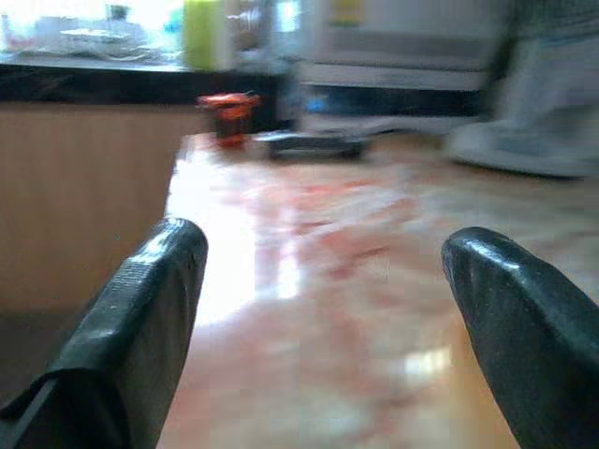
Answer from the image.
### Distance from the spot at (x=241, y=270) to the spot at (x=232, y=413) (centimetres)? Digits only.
15.4

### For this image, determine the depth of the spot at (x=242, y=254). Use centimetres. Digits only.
37.7

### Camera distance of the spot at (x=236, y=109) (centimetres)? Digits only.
71.6

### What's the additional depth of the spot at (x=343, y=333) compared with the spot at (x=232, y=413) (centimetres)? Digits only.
7.9

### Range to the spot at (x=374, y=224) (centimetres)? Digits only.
46.6

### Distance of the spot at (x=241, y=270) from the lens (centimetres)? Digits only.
35.2

